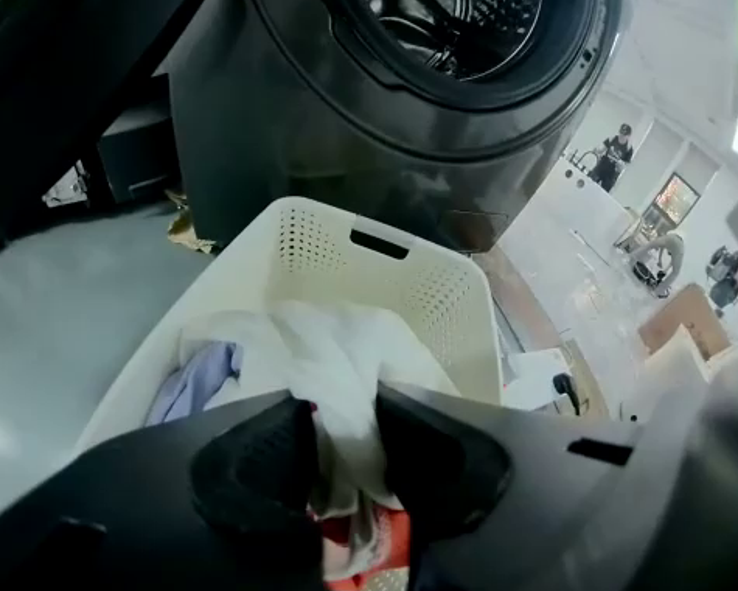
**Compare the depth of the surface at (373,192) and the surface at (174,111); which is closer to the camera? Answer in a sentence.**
It's the surface at (174,111).

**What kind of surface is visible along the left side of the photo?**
a smooth grey floor

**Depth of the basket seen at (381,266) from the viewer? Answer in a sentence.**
I'd say 29.2cm.

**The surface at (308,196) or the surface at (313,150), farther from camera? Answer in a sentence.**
That's the surface at (308,196).

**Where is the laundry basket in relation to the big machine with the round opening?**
in front of the machine

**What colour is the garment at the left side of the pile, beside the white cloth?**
It is light purple.

